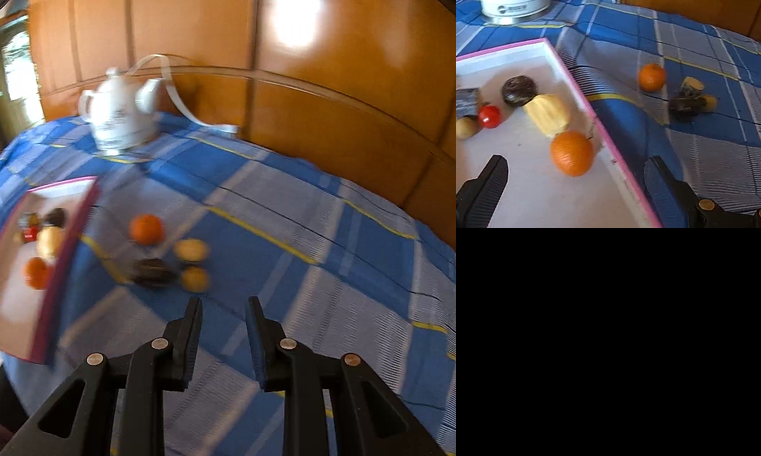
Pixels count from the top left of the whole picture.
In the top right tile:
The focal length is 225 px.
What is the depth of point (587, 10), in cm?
46.3
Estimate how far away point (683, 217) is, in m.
0.067
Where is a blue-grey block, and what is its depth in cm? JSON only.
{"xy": [465, 101], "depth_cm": 22.0}
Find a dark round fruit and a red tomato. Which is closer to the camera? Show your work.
Dark round fruit: at (519, 91), depth: about 24.7 cm
Red tomato: at (489, 116), depth: about 22.3 cm
Comparison: 22.3 < 24.7
Closer: red tomato
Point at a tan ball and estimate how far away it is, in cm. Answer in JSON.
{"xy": [464, 127], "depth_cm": 21.2}
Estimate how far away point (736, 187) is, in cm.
19.8
